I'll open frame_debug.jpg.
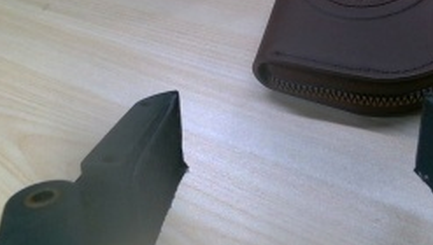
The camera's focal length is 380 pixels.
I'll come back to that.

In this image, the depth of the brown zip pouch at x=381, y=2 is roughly 5.6in.
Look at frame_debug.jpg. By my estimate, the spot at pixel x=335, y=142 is 6.0in from the camera.
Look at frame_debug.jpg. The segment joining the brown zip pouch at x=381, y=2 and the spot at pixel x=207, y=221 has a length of 4.4in.
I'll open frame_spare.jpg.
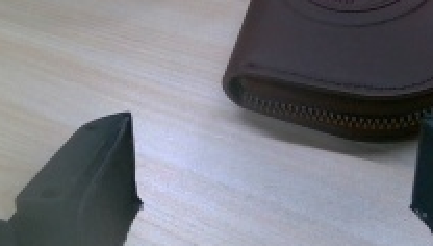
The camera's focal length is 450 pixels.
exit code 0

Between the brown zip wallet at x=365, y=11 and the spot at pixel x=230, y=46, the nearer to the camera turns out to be the brown zip wallet at x=365, y=11.
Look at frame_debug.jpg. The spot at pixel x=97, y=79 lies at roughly 8.3in from the camera.
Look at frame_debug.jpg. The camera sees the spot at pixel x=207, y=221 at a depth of 6.1in.
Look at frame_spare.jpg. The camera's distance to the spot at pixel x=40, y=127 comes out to 7.7in.
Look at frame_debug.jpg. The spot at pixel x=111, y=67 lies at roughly 8.4in from the camera.
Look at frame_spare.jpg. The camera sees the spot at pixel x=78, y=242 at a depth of 2.8in.
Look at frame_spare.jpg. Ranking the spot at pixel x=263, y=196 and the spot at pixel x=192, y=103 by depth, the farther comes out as the spot at pixel x=192, y=103.
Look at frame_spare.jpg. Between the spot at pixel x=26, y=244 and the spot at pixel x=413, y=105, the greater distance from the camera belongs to the spot at pixel x=413, y=105.
